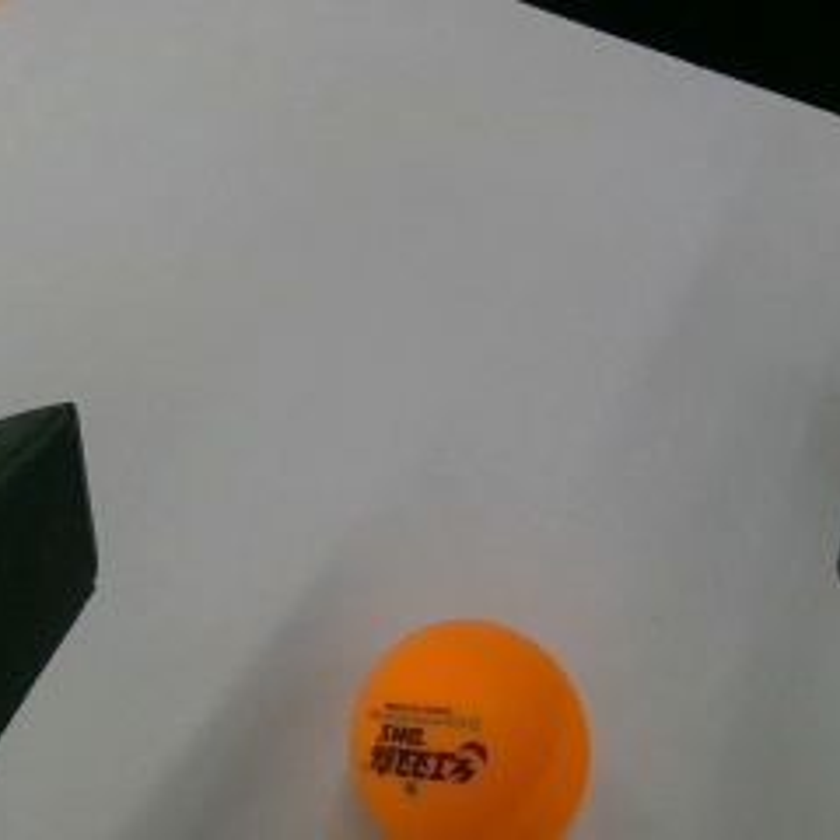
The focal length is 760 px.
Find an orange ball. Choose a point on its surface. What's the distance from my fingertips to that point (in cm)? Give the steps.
Where the fingertips would meet: at (452, 433), depth ≈ 11.2 cm
Orange ball: at (470, 740), depth ≈ 11.1 cm
Ahead = object depth - fingertip depth = 11.1 - 11.2 = -0.1 cm
Right of the fingertips ≈ 0.3 cm
Down from the fingertips ≈ 4.5 cm
Distance = sqrt(ahead^2 + right^2 + down^2) = sqrt((-0.1)^2 + 0.3^2 + 4.5^2) = 4.5 cm
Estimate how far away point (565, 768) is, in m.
0.116
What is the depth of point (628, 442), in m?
0.201
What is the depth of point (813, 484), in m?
0.200
